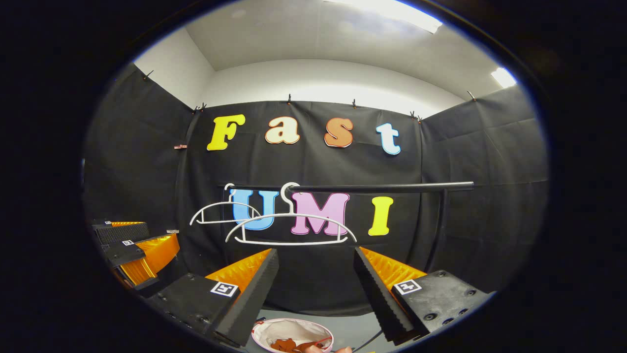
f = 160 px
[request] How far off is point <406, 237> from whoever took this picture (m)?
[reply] 0.947 m
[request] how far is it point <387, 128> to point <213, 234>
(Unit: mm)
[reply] 1605 mm
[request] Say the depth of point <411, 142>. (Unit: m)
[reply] 1.121 m
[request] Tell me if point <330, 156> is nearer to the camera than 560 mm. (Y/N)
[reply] N
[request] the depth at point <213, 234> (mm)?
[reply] 876 mm
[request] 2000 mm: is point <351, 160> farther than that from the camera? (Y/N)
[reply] N
